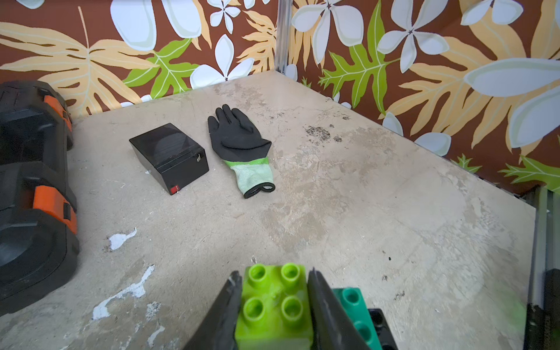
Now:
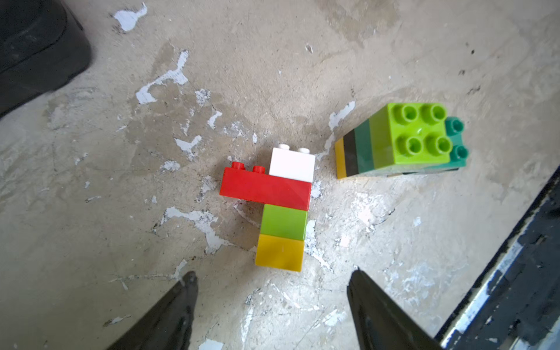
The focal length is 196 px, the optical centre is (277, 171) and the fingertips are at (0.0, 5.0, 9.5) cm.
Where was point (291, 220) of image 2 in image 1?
out of view
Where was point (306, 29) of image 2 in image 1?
[253, 244]
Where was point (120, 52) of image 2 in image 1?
[100, 267]
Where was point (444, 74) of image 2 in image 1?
[369, 280]
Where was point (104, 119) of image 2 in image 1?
[51, 338]
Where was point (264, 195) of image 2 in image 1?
out of view
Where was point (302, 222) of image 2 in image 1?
out of view
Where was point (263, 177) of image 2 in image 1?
out of view
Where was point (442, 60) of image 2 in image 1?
[366, 267]
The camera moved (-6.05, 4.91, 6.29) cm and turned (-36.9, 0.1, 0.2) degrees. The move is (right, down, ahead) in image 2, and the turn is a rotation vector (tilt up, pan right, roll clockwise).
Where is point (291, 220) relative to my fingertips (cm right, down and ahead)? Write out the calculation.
In image 1: out of view, so can't triangulate
Depth by eye ~ 13.8 cm
Right of the camera ~ 0.9 cm
Down from the camera ~ 3.2 cm
From the fingertips = (right, down, depth) - fingertips = (0.9, 3.2, 13.8) - (0.0, 5.0, 9.5) = (0.9, -1.8, 4.3) cm
Between the fingers? no
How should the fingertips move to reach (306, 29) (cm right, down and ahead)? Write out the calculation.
In image 1: (253, 244)
Lens distortion: small, but non-square pixels can throw off triangulation
Depth by eye ~ 19.5 cm
Right of the camera ~ 2.8 cm
Down from the camera ~ -13.2 cm
From the fingertips = (right, down, depth) - fingertips = (2.8, -13.2, 19.5) - (0.0, 5.0, 9.5) = (2.8, -18.2, 10.0) cm
Between the fingers? no
